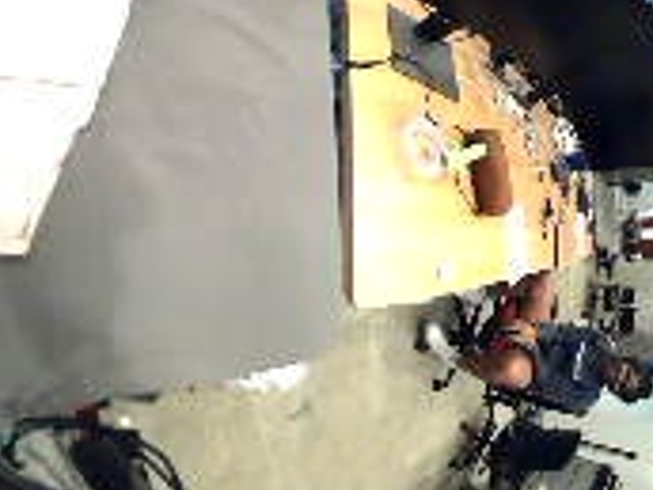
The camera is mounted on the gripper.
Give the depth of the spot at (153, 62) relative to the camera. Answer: 25.5 cm
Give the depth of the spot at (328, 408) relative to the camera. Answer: 140.2 cm
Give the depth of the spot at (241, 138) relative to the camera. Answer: 31.4 cm
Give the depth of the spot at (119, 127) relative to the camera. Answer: 23.8 cm
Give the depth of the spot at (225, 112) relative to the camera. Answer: 30.4 cm
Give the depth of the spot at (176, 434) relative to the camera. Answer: 99.4 cm
